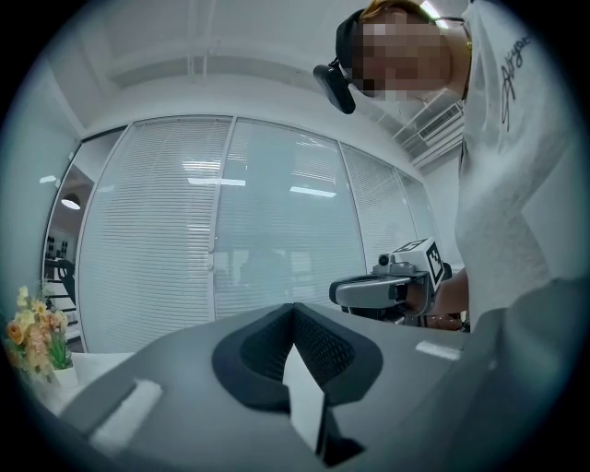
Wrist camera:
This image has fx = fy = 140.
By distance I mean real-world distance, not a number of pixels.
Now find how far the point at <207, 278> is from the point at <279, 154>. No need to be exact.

104 centimetres

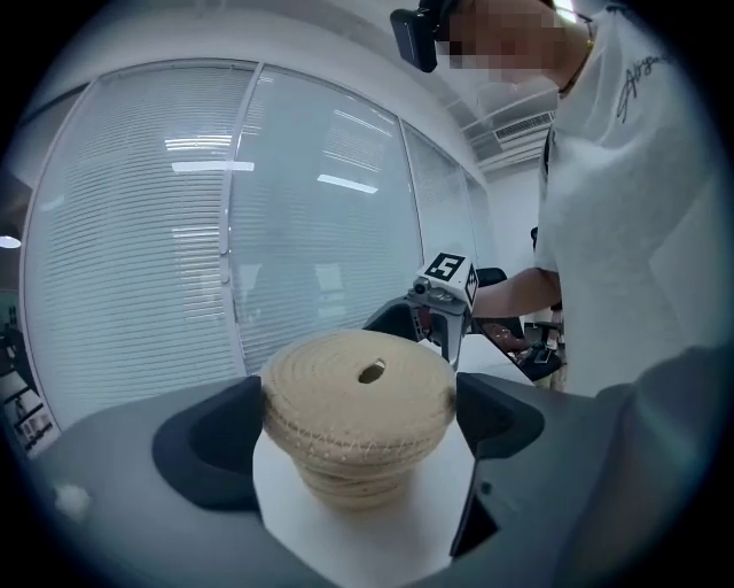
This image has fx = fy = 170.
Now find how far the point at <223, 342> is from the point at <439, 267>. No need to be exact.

70 centimetres

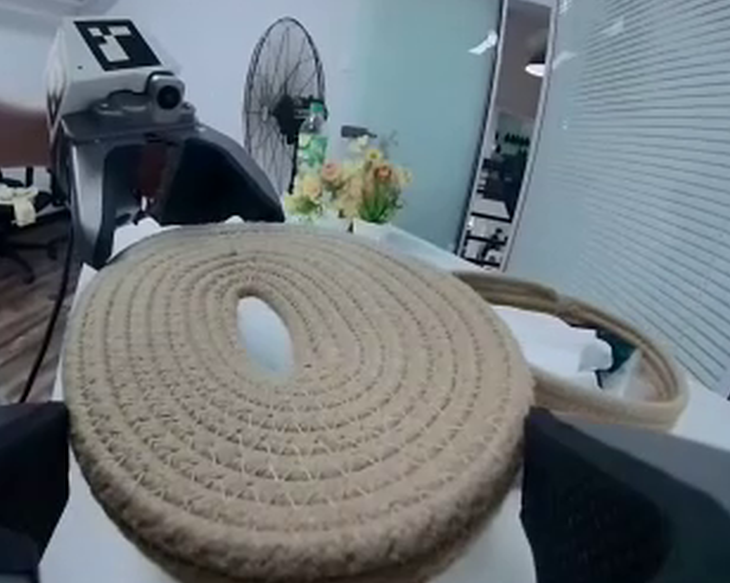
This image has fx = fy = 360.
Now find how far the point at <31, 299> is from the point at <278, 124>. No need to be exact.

161 centimetres

